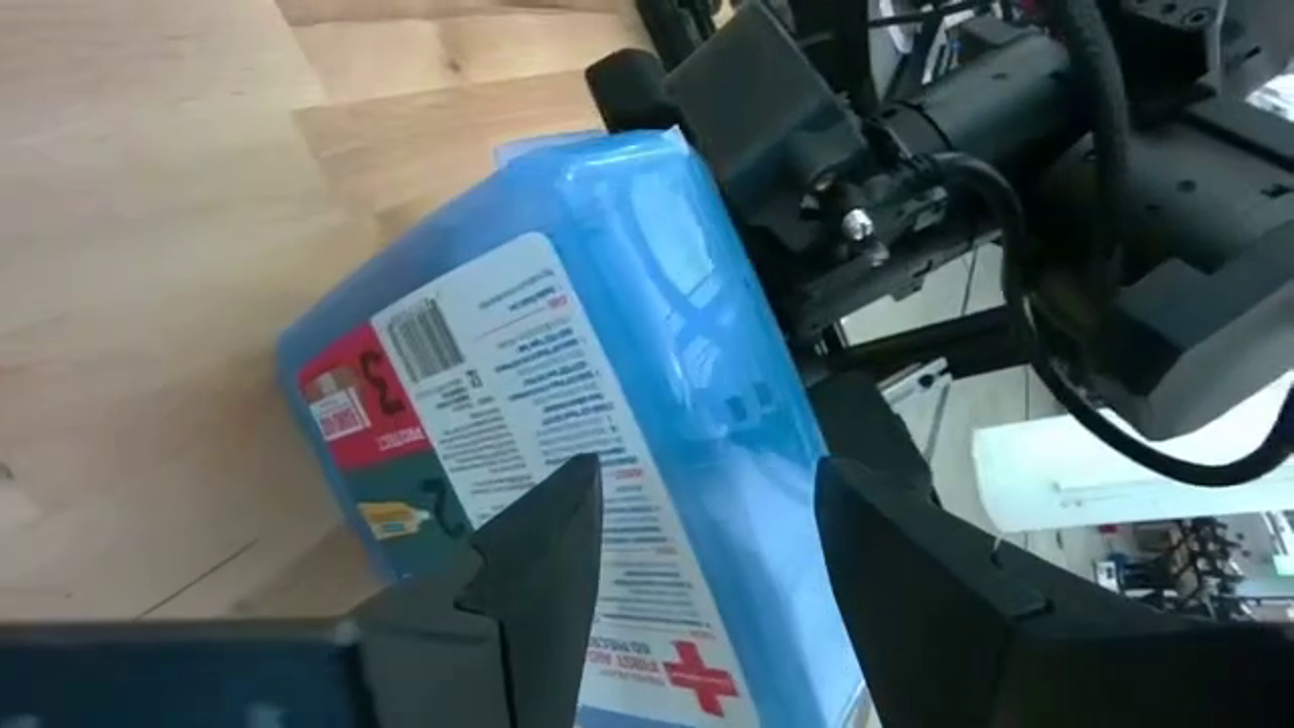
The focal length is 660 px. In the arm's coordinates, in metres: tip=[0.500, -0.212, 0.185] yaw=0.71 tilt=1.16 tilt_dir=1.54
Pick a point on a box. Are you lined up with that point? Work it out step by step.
Box: pixel (605, 405)
Where the gripper would land if it went straight down: (175, 559)
Gap right in the image: about 0.001 m
Gap up in the image: about 0.020 m
Image right, in the arm's axes = (cos(yaw), sin(yaw)) = (cos(0.71), sin(0.71)) = (0.758, 0.652)
Image up, in the arm's axes = (-sin(yaw), cos(yaw)) = (-0.652, 0.758)
Move = gap right * image right + gap up * image up = 0.001 * (0.758, 0.652) + 0.020 * (-0.652, 0.758) = (-0.012, 0.016) m
Target = tip + move = (0.500, -0.212) + (-0.012, 0.016) = (0.488, -0.196) m
Length of the move = sqrt((-0.012)^2 + 0.016^2) = 0.02000 m
Lined up (within 0.02 m)? 0.02000 >= 0.02, so no
